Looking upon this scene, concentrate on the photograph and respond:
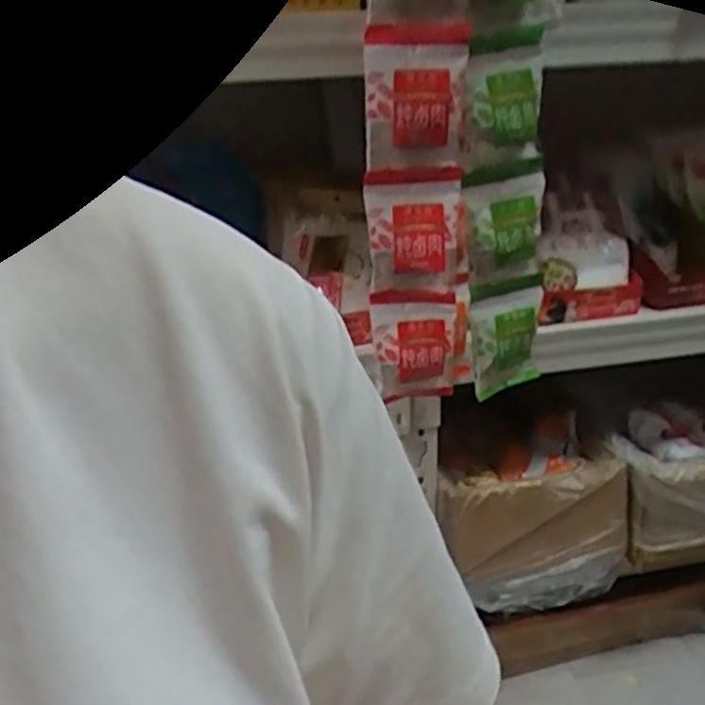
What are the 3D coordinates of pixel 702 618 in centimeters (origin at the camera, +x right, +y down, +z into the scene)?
(56.7, 43.1, 114.2)

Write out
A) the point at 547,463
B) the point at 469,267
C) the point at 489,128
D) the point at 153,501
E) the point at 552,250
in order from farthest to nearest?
the point at 547,463
the point at 552,250
the point at 469,267
the point at 489,128
the point at 153,501

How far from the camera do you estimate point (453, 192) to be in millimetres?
672

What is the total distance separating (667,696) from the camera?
1.071 m

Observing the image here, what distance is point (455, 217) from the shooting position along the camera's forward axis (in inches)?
26.87

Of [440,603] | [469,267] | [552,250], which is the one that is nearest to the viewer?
[440,603]

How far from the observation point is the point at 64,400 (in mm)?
166

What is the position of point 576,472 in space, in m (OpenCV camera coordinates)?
(0.315, 0.168, 0.990)

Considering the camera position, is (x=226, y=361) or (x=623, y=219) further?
(x=623, y=219)

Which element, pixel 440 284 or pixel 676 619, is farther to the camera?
pixel 676 619

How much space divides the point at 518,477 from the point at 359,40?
632 mm

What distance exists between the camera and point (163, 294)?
179 mm

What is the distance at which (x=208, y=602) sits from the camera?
17.9 centimetres

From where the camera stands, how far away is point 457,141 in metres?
0.648

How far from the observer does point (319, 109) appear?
3.460ft

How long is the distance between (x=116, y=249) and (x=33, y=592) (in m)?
0.082

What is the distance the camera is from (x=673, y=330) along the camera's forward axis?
957 mm

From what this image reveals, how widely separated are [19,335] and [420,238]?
553mm

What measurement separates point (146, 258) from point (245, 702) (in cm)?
11.7

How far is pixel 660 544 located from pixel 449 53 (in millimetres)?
739

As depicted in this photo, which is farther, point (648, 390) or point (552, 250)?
point (648, 390)

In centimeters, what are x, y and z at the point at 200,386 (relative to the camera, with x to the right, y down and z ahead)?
(-3.9, 0.9, 17.9)

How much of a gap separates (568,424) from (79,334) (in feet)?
3.252
